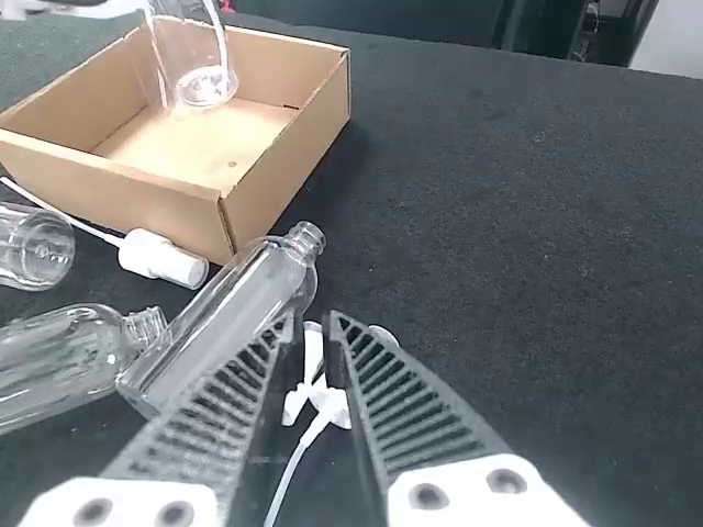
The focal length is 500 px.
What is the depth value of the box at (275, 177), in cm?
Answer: 24.2 cm.
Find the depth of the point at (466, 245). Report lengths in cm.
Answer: Looks like 24.9 cm.
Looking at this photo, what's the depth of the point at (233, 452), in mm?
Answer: Its depth is about 87 mm.
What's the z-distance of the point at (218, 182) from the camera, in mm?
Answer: About 279 mm.
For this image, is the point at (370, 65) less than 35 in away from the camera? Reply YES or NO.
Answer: YES
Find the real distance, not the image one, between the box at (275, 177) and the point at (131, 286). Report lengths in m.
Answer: Somewhere around 0.086 m.
